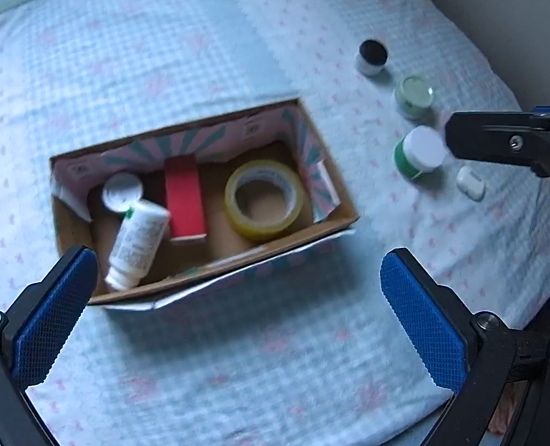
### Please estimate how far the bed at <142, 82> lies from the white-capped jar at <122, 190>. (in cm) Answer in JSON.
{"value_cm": 19.0}

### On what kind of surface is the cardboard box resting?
A pale blue, patterned fabric covering.

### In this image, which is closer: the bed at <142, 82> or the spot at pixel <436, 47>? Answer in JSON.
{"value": "bed at <142, 82>"}

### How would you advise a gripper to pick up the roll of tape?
Grasp it gently by its ring-shaped rim.

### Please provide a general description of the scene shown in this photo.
An open cardboard box contains a white bottle, a round white-topped item, a red rectangular object and a roll of yellowish tape. Several small containers and a small white object lie outside the box to the right. Black gripper parts, some with blue pads, are visible at the edges of the view.

